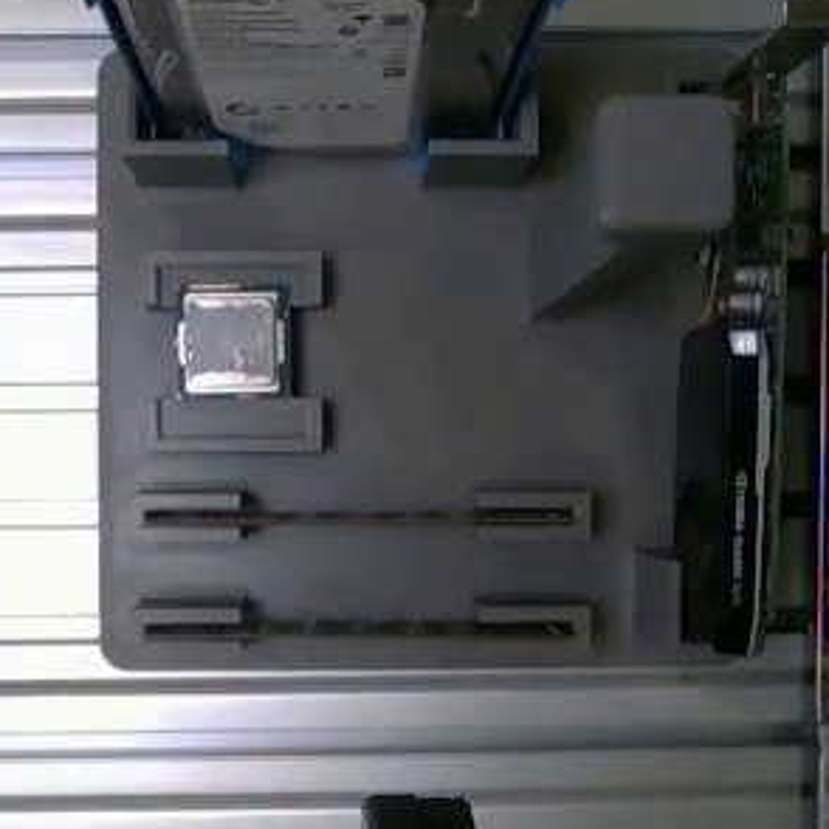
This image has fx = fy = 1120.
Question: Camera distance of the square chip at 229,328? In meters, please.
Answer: Approx. 0.357 m.

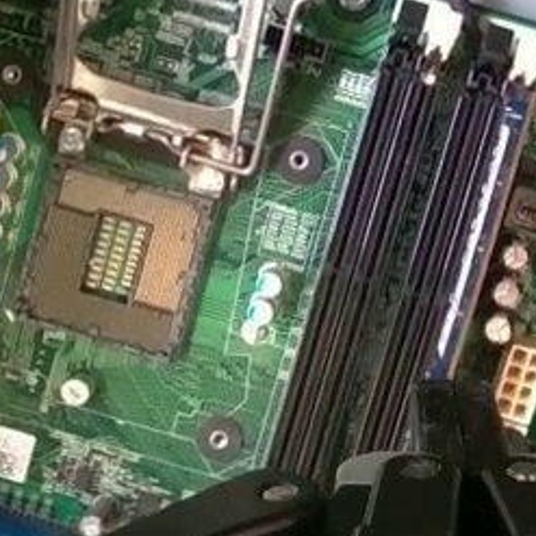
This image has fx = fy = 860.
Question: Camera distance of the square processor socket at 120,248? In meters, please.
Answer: Approx. 0.216 m.

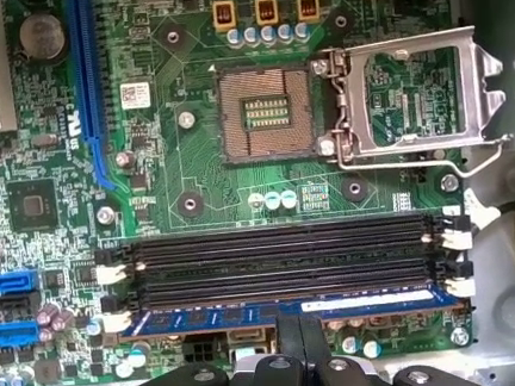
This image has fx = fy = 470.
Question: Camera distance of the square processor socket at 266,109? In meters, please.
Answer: Approx. 0.212 m.

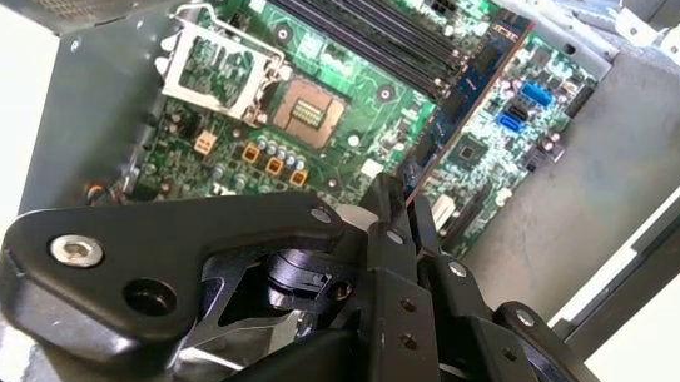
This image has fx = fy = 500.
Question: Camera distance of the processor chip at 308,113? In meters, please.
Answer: Approx. 0.336 m.

